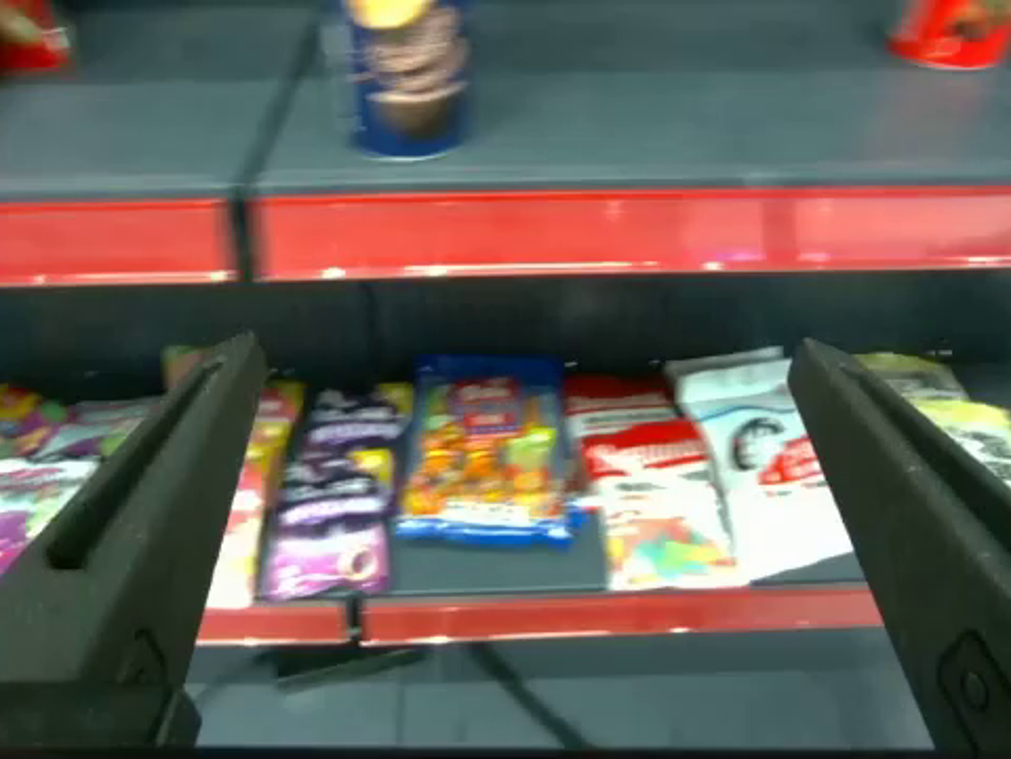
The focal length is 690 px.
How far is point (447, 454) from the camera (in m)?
0.69
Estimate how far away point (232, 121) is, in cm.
38.8
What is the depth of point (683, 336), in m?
0.80
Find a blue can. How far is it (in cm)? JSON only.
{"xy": [399, 49], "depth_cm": 31.2}
